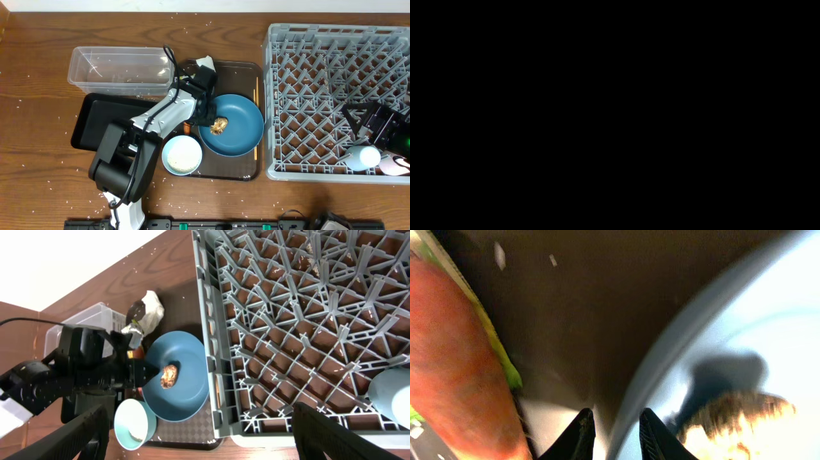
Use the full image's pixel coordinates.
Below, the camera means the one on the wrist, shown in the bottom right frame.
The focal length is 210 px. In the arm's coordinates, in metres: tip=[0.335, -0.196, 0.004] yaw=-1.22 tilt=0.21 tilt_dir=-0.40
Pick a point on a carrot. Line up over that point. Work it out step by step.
Carrot: pixel (455, 370)
Going straight down, the gripper lands at: (612, 407)
Gap right in the image ≈ -0.054 m
Gap up in the image ≈ 0.033 m
Image right, in the arm's axes = (cos(yaw), sin(yaw)) = (cos(-1.22), sin(-1.22)) = (0.344, -0.939)
Image up, in the arm's axes = (-sin(yaw), cos(yaw)) = (0.939, 0.344)
Move = gap right · image right + gap up · image up = -0.054 · (0.344, -0.939) + 0.033 · (0.939, 0.344) = (0.012, 0.062) m
Target = tip + move = (0.335, -0.196) + (0.012, 0.062) = (0.347, -0.134) m
Length of the move = √(0.012² + 0.062²) = 0.063 m
Lined up already (within 0.02 m)? 0.063 ≥ 0.02, so no
